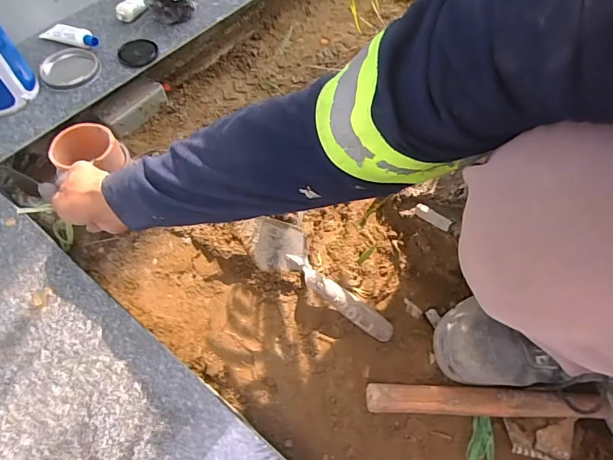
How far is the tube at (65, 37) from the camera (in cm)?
68.7
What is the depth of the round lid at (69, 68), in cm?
65.4
